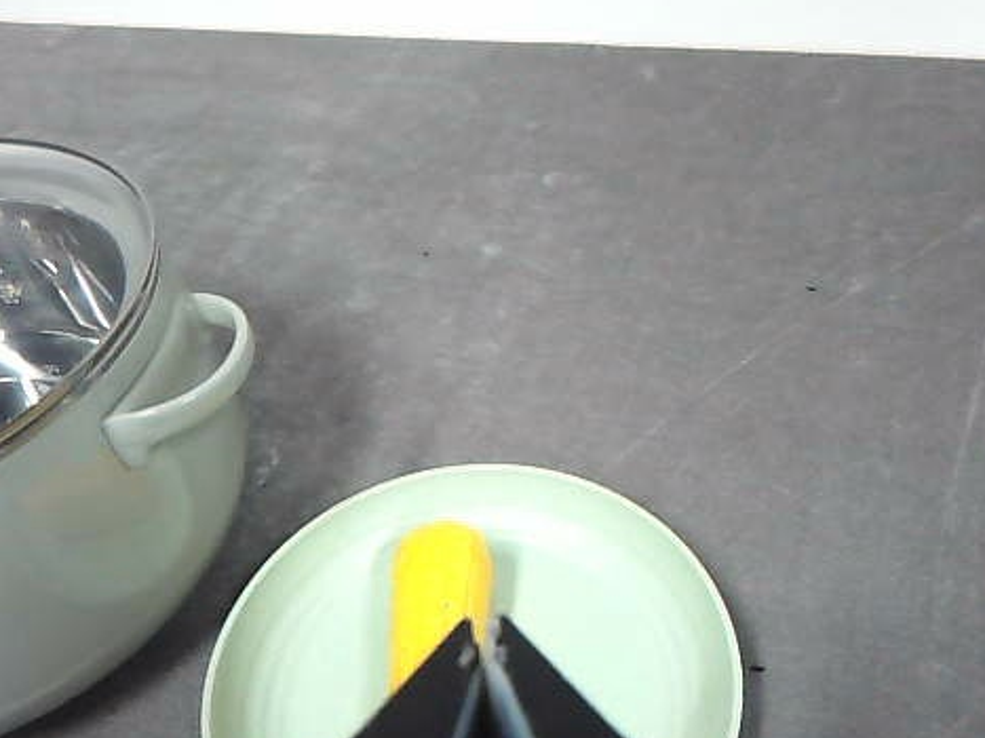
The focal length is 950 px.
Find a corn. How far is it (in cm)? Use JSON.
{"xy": [437, 597], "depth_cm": 36.1}
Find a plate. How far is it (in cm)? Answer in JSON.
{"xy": [640, 589], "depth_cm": 39.0}
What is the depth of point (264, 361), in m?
0.527
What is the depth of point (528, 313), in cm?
53.6
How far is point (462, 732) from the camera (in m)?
0.100
